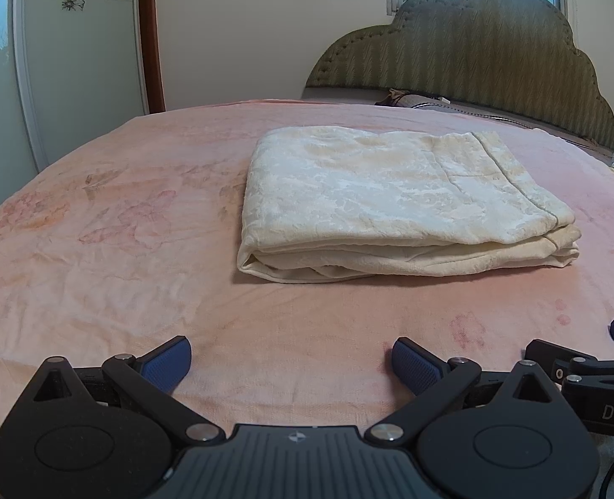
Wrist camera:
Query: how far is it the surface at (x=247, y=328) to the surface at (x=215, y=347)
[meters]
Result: 0.020 m
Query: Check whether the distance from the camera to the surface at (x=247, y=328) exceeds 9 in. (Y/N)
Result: N
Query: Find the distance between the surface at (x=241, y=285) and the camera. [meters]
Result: 0.188 m
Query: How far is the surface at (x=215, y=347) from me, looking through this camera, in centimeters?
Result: 15.0 cm
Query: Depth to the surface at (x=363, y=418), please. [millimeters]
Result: 120 mm
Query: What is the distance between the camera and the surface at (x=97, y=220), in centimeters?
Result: 25.0 cm
